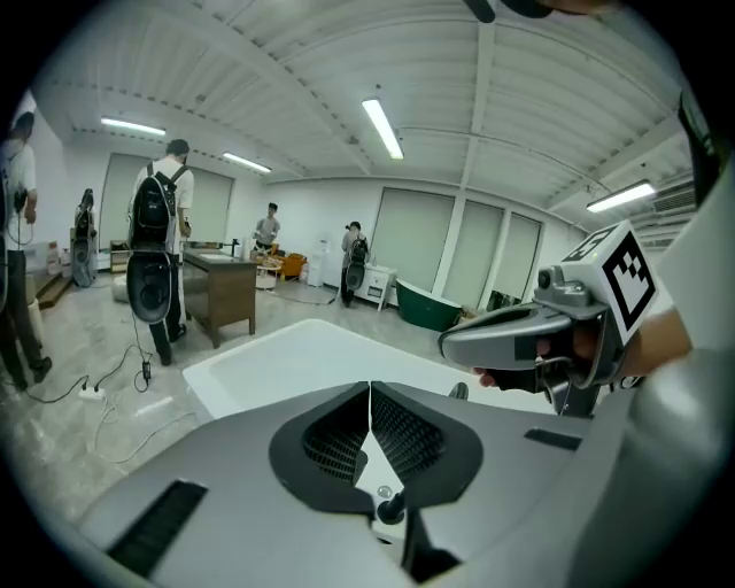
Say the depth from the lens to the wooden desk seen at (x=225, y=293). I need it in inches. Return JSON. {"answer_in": 47.7}
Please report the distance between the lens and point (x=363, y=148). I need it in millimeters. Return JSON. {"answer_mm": 2582}
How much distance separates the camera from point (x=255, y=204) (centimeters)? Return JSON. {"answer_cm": 443.5}
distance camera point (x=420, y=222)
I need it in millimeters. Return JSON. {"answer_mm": 3315}
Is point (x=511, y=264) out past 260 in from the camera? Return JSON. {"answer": false}
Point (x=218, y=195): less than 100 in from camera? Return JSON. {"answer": false}
